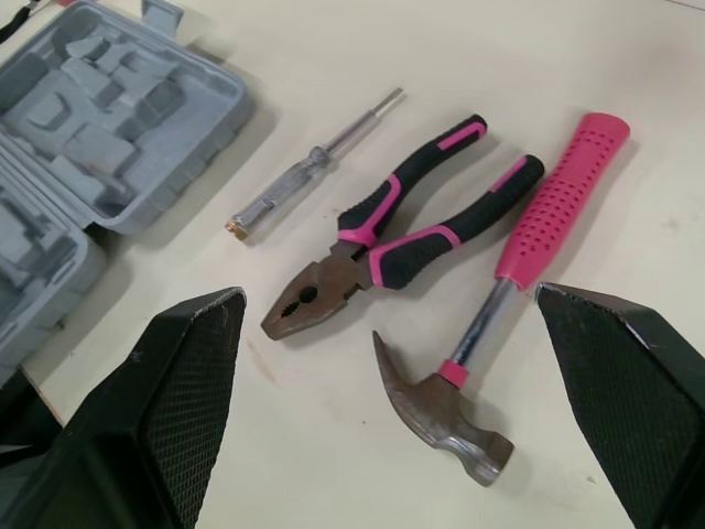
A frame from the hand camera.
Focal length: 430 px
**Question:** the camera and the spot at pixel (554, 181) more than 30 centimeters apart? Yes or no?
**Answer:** no

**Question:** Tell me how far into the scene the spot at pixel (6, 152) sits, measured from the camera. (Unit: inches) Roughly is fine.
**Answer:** 11 inches

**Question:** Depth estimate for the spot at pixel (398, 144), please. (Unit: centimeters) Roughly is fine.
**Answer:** 24 centimeters

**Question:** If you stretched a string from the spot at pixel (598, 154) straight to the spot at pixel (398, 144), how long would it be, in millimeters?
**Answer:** 99 millimeters

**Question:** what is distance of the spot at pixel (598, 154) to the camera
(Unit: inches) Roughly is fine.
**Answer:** 8 inches

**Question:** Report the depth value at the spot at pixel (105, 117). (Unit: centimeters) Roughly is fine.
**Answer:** 29 centimeters

